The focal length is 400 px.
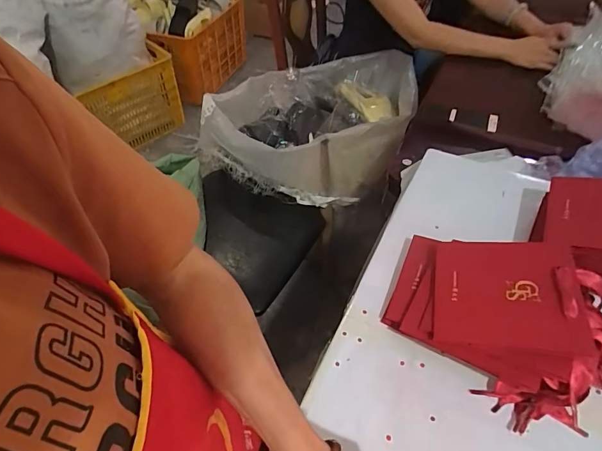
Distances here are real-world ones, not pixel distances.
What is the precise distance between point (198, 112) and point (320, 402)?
2.293 meters

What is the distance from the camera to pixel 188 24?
233.1cm

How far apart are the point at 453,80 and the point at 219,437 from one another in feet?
3.727

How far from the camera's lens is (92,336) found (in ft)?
0.540

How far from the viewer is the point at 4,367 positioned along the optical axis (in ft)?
0.425

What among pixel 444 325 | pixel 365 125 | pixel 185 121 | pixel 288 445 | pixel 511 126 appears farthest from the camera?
pixel 185 121

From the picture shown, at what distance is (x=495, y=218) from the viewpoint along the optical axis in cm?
62.1

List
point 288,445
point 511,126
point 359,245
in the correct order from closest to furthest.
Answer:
point 288,445
point 511,126
point 359,245

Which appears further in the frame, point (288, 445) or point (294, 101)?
point (294, 101)

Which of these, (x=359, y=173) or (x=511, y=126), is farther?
(x=359, y=173)

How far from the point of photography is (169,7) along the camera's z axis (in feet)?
7.764

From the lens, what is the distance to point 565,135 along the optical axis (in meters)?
0.875

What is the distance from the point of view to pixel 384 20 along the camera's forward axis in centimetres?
120.4

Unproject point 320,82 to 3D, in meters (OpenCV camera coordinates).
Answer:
(0.068, -0.537, 1.488)

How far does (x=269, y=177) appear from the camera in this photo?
1.165m

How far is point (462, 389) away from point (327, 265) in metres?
0.818

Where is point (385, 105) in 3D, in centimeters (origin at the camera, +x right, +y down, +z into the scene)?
(28.4, -41.0, 138.2)

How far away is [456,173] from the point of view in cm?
68.0

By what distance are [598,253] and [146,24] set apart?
2.657 metres

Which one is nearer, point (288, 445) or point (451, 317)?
point (288, 445)

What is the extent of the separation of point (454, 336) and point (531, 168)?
19.04 inches

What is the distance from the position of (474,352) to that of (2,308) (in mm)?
427

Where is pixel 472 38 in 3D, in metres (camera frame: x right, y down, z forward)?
(0.471, -0.521, 1.140)
